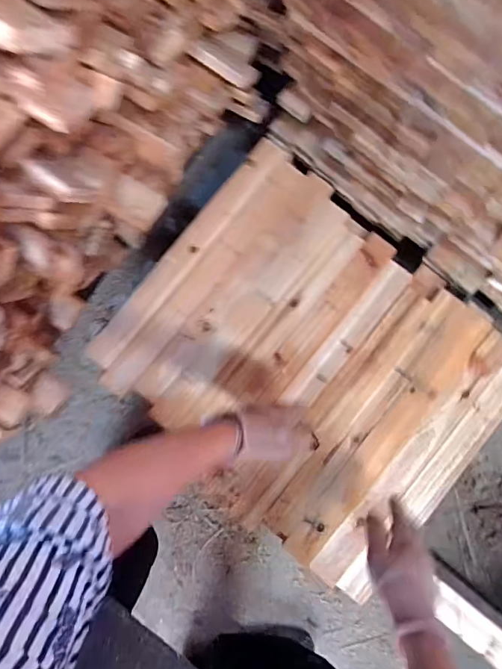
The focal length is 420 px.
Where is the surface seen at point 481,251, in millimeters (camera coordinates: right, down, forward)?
(371, -133, 677)

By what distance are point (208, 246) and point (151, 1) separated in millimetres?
347

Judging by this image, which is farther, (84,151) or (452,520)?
(452,520)

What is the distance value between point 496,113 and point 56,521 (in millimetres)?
557

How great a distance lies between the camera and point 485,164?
534mm

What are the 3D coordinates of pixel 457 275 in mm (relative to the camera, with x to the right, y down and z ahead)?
(365, -106, 744)

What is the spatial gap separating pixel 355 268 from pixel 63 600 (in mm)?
641

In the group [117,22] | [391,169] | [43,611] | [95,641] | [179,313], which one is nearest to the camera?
[43,611]

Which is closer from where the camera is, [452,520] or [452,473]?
[452,473]

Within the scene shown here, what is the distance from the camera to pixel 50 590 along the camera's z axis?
236 mm

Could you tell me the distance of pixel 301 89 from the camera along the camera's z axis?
2.292ft

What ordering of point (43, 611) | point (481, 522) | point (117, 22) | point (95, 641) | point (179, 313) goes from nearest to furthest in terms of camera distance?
1. point (43, 611)
2. point (95, 641)
3. point (117, 22)
4. point (179, 313)
5. point (481, 522)

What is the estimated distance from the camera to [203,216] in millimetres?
765

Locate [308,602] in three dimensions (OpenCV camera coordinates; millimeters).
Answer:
(115, 533, 844)

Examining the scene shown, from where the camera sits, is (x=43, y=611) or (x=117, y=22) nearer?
(x=43, y=611)

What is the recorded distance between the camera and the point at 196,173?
0.931 m

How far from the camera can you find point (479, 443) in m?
0.709

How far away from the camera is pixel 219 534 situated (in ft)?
2.834

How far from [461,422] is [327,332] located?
268 mm

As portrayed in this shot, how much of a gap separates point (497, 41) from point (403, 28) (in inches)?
4.12

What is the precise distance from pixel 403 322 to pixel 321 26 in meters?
0.456

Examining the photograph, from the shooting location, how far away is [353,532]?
27.29 inches

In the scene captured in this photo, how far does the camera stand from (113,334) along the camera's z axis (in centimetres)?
73.0
